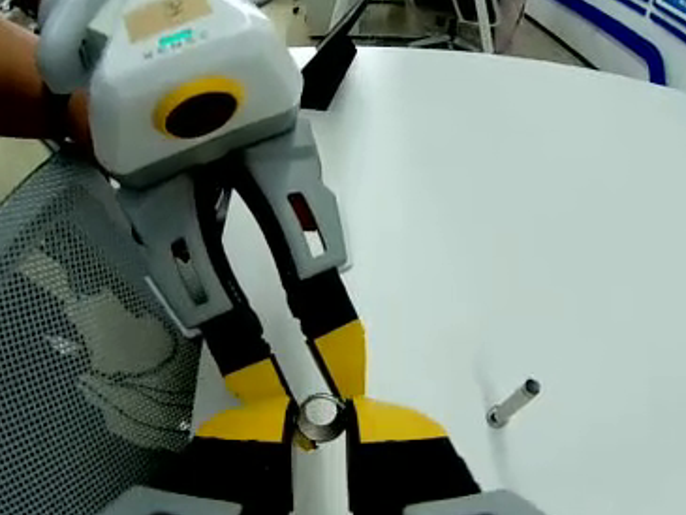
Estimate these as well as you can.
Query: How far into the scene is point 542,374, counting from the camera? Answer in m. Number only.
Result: 0.269
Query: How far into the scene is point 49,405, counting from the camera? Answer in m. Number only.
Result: 0.179
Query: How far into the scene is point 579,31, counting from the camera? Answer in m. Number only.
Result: 2.593
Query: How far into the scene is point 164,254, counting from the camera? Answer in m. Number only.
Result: 0.140
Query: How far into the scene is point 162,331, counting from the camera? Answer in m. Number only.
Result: 0.277
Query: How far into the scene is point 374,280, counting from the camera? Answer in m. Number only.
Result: 0.324
